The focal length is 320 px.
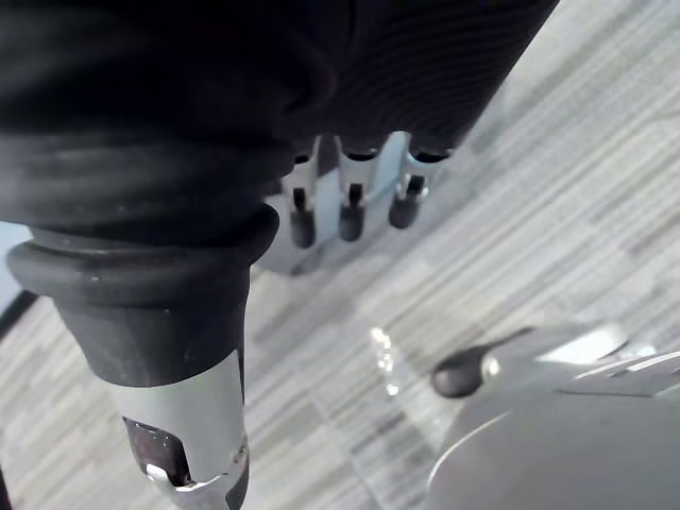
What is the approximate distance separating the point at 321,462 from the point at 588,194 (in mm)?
635

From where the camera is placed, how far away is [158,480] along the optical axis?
2.92 inches

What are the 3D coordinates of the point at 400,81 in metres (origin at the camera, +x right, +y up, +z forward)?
(0.014, 0.037, 0.064)

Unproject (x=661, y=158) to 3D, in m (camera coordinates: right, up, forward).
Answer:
(0.479, 0.161, 0.457)

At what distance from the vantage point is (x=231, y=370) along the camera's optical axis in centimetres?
7.6

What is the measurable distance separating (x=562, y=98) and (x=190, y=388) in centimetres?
67.3

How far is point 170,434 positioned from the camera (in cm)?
6.7

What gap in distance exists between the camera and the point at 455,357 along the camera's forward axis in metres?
0.528

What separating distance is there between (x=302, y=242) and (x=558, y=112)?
1.813ft

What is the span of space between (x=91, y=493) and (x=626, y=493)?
1111 mm

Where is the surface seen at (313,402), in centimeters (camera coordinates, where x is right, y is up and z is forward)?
(-3.4, -25.6, 61.7)

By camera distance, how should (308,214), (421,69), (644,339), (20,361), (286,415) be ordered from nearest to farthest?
(421,69), (308,214), (644,339), (286,415), (20,361)

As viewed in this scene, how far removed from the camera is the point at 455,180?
22.09 inches

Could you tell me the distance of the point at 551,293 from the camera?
1.605 ft

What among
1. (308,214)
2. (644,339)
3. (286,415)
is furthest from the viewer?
(286,415)

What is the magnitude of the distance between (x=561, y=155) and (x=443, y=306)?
0.301 m

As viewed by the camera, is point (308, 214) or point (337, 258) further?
point (337, 258)

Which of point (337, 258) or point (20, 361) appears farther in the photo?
point (20, 361)

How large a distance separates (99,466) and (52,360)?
352mm

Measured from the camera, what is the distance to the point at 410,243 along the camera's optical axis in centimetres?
57.8

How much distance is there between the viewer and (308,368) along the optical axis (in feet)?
2.066

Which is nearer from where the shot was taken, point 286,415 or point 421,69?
point 421,69

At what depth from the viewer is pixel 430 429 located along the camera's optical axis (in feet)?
1.747
